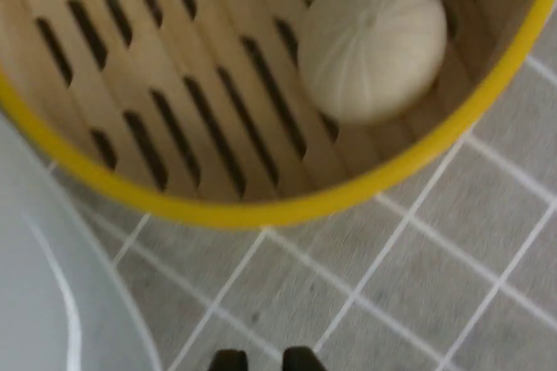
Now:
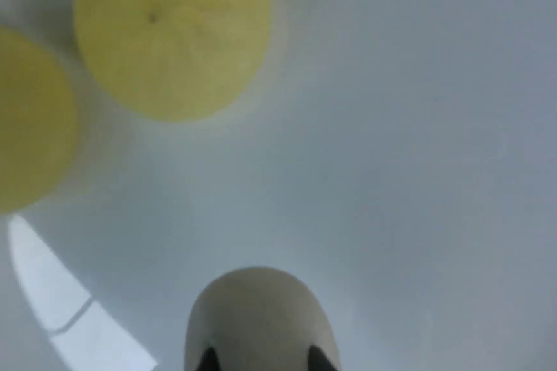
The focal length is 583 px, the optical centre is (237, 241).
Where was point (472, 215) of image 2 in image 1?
[6, 359]
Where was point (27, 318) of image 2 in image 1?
out of view
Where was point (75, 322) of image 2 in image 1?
out of view
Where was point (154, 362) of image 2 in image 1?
out of view
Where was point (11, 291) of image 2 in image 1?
out of view
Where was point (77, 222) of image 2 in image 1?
out of view
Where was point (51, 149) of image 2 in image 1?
out of view
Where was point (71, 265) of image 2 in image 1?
out of view
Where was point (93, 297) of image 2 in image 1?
out of view
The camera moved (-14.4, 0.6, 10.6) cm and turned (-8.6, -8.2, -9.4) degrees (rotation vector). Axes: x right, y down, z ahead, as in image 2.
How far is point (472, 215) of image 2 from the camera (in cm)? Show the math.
In image 1: (6, 359)
Lens distortion: small
Without the rotation = (6, 359) rotated by (8.6, 8.2, 9.4) degrees = (92, 237)
Shift in x = 92 - 472 = -380 px
Pixels from centre = 92 - 237 = -145 px
Depth = (focal length × move right - pixels from centre × move ahead) / shift = (583 × (-14.4) - (-145) × 10.6) / (-380) = (-8395.2 - (-1537)) / (-380) = -6858.2 / (-380) = 18.0 cm
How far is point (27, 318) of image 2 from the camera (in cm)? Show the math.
In image 1: out of view, so can't triangulate
Estimated depth ≈ 21.9 cm
